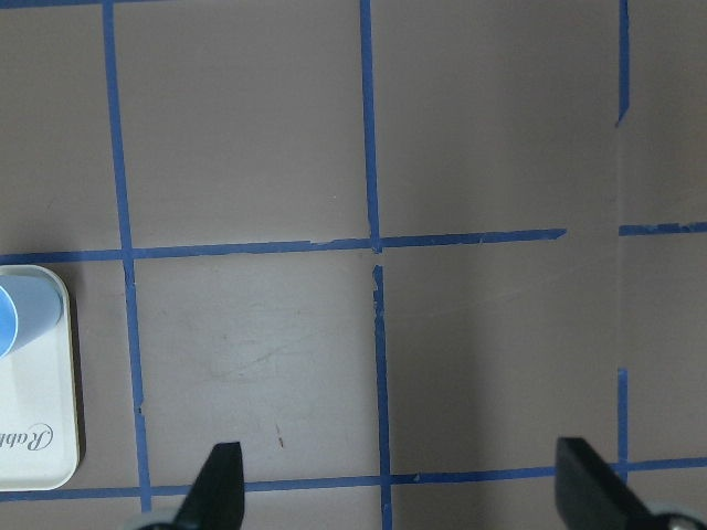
Query: Tell me if the light blue cup is further right than the fingers. Reply YES or NO.
Result: NO
Query: How far in front of the end effector tip, along its axis, is the light blue cup? Round it. Tell me briefly.
Result: 11 inches or so.
